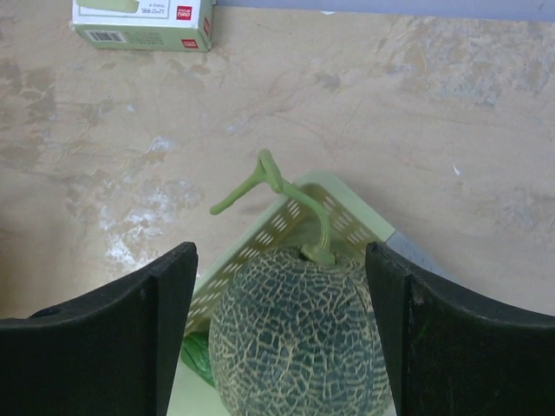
Depth comparison of the spot at pixel [132, 292] and the spot at pixel [190, 231]: the farther is the spot at pixel [190, 231].
Depth comparison of the spot at pixel [161, 334] and the spot at pixel [468, 18]: the farther is the spot at pixel [468, 18].
Depth comparison of the spot at pixel [198, 19] and the spot at pixel [422, 329]: the farther is the spot at pixel [198, 19].
In camera coordinates, the spot at pixel [256, 231] has a depth of 20.9 centimeters.
Measured point to point, the spot at pixel [256, 231] and the spot at pixel [198, 19] are 19.8 centimeters apart.
